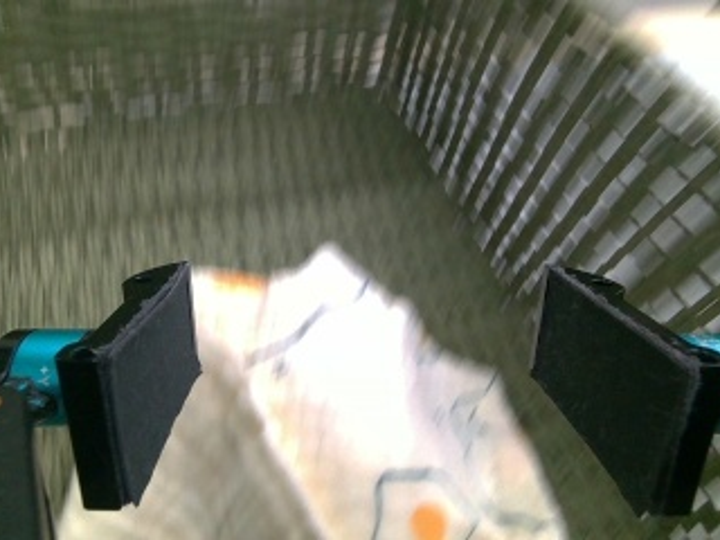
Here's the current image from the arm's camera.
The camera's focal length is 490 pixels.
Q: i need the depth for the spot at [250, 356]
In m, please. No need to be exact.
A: 0.19
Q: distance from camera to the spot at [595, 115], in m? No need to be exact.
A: 0.18
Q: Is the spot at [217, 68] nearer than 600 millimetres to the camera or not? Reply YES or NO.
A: YES
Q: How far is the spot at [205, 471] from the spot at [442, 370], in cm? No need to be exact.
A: 10
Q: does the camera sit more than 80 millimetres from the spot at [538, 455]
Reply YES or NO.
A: YES
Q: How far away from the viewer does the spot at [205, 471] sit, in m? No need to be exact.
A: 0.17
